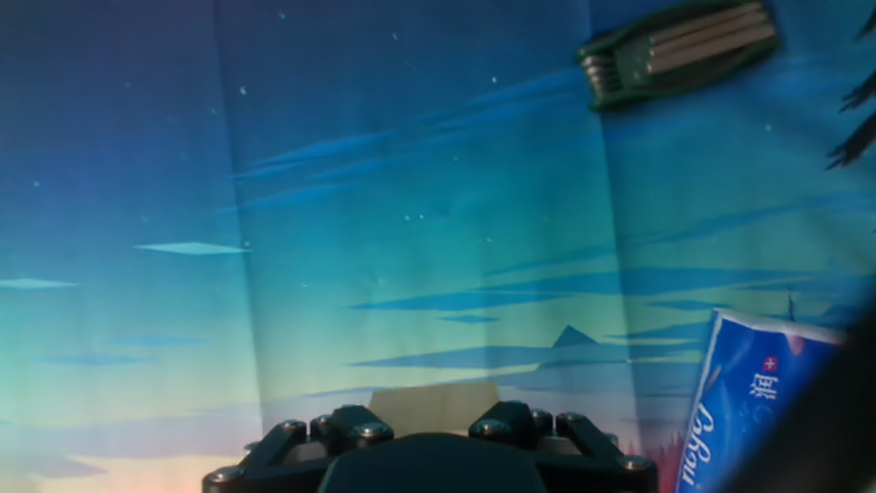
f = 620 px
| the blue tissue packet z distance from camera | 329 mm |
